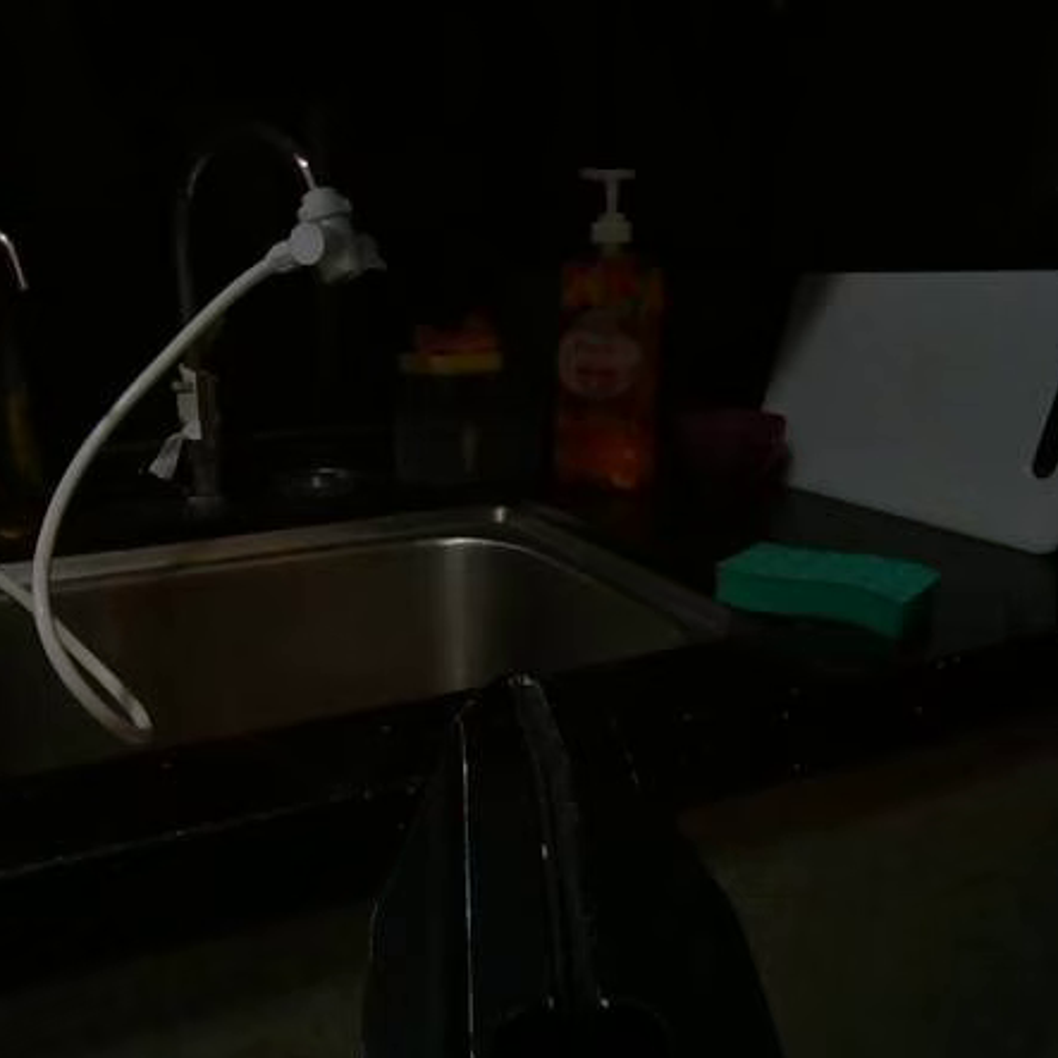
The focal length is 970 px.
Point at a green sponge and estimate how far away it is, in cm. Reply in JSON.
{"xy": [865, 591], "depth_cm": 53.8}
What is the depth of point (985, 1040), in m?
0.651
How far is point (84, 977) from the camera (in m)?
0.380
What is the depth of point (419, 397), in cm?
88.3
